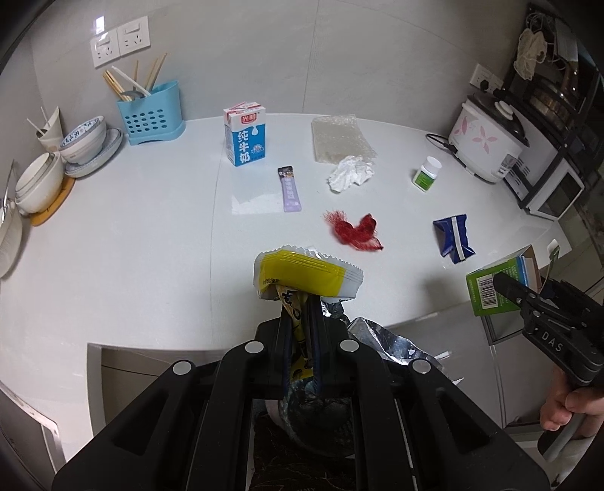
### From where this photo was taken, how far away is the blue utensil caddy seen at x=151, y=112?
The range from the camera to the blue utensil caddy seen at x=151, y=112 is 37.9 centimeters.

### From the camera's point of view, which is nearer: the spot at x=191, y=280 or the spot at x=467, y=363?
Of the spot at x=191, y=280 and the spot at x=467, y=363, the one in front from the camera's view is the spot at x=191, y=280.

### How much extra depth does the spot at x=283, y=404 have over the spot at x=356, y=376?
The depth offset of the spot at x=283, y=404 relative to the spot at x=356, y=376 is 40.6 centimeters.

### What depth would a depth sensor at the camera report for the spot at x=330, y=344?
The spot at x=330, y=344 appears at a camera distance of 8.0 centimeters.

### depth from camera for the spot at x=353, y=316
Looking through the camera, the spot at x=353, y=316 is about 28.3 centimeters away.

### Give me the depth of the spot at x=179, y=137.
Measured from the camera, the spot at x=179, y=137 is 45.9 centimeters away.

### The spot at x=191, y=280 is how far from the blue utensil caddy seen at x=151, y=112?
The distance of the blue utensil caddy seen at x=151, y=112 from the spot at x=191, y=280 is about 40.9 centimeters.

